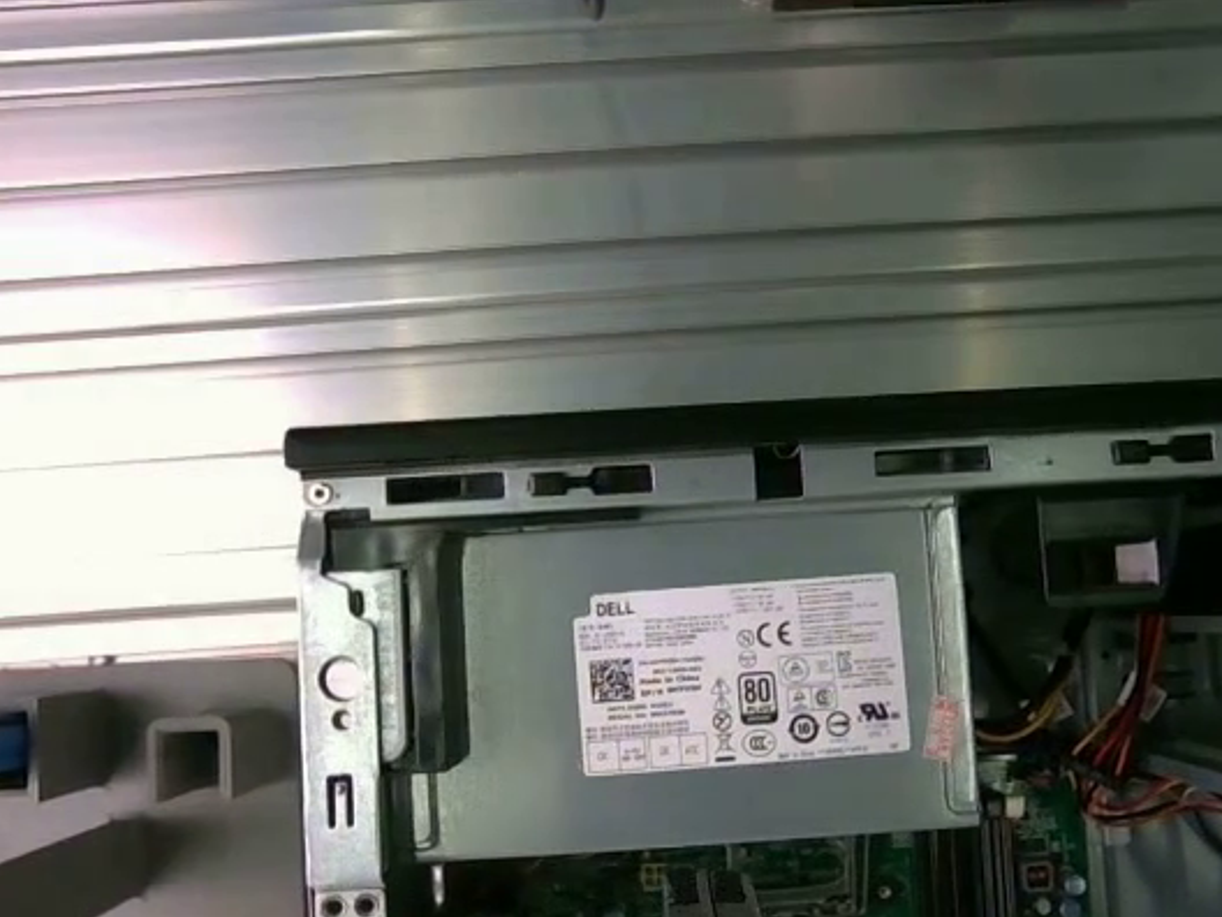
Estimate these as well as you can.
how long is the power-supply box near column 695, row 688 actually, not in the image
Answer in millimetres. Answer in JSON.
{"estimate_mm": 115}
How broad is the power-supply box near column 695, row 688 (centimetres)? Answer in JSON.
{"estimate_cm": 7.6}
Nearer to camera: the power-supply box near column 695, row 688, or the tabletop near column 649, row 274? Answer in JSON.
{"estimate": "power-supply box"}
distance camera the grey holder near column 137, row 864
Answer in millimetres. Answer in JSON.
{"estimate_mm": 357}
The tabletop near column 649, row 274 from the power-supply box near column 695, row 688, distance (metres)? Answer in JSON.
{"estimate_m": 0.227}
